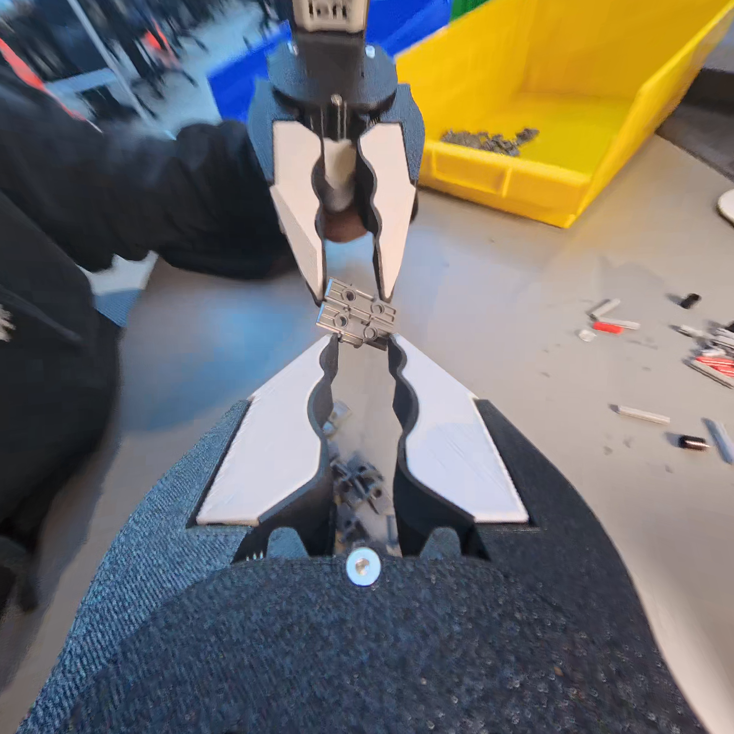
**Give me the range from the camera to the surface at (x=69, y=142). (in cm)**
27.0 cm.

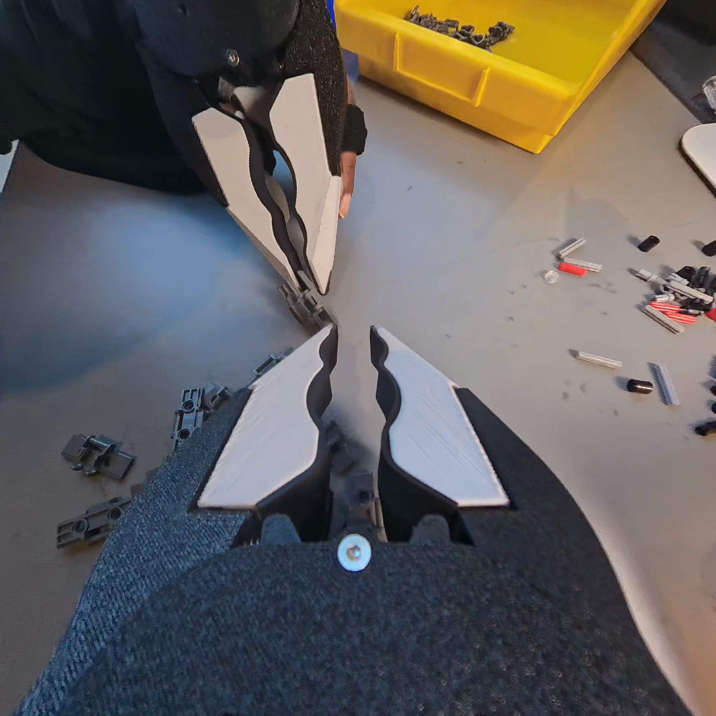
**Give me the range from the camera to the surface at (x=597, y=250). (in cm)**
20.9 cm.

